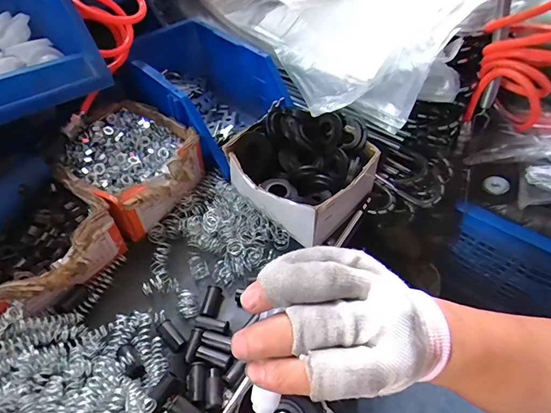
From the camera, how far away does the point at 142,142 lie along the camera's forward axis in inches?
19.58

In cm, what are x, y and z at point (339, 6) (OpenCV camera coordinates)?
(8.8, -27.3, 52.1)

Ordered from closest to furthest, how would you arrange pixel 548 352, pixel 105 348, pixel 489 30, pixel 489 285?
pixel 548 352, pixel 105 348, pixel 489 30, pixel 489 285

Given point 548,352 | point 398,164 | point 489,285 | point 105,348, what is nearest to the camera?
point 548,352

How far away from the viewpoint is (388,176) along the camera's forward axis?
513mm

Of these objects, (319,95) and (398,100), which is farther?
(319,95)

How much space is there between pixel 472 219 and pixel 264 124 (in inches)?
14.56

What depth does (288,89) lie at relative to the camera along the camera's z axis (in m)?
0.54

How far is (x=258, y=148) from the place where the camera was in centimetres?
46.8

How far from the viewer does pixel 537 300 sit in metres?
0.64

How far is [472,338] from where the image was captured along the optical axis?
0.26m

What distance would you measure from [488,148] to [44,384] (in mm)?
614

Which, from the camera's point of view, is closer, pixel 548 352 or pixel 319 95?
pixel 548 352

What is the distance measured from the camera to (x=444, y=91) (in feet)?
1.43

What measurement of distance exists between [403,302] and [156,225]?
12.80 inches

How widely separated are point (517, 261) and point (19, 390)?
66.8 cm

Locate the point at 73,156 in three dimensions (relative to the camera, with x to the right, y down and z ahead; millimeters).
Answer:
(-241, -60, 453)

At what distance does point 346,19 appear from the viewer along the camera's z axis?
524 millimetres

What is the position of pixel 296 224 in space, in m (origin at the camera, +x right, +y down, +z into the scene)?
(0.023, 0.020, 0.418)

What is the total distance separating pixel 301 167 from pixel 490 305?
0.50m

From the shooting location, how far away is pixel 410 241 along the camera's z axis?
0.65 meters

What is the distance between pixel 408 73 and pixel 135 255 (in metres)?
0.37
